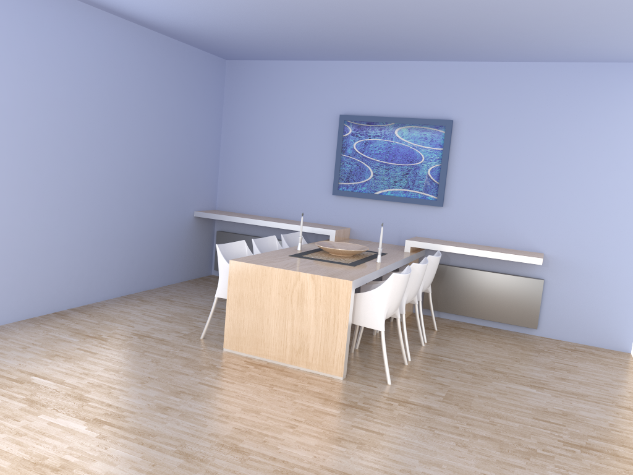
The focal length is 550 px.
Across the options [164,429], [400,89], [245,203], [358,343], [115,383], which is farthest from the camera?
[245,203]

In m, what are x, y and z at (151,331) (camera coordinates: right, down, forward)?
(-1.38, 0.79, 4.57)

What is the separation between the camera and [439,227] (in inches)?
231

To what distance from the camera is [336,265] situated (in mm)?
4402

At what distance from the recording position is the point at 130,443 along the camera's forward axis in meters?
2.78

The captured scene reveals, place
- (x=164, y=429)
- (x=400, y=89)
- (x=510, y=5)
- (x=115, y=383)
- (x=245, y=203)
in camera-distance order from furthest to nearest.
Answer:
1. (x=245, y=203)
2. (x=400, y=89)
3. (x=510, y=5)
4. (x=115, y=383)
5. (x=164, y=429)

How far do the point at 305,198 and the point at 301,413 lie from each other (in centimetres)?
351

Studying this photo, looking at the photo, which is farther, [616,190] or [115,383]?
[616,190]

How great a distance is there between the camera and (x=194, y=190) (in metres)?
6.50

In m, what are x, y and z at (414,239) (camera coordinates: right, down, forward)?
(1.01, 0.02, 5.65)

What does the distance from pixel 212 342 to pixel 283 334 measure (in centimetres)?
72

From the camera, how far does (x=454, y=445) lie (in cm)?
307

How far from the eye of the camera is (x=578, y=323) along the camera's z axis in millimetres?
5390

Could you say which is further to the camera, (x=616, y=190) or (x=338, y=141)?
(x=338, y=141)

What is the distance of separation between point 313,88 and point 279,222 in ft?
5.25

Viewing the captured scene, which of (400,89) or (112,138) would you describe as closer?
(112,138)

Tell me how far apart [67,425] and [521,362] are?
3532mm

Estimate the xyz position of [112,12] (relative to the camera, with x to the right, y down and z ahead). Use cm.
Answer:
(-183, -203, 493)

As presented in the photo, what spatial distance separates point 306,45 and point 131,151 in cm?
205

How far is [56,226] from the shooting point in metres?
4.76

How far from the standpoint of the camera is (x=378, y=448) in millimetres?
2966

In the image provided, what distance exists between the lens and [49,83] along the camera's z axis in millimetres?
4501

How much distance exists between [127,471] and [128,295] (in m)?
3.36
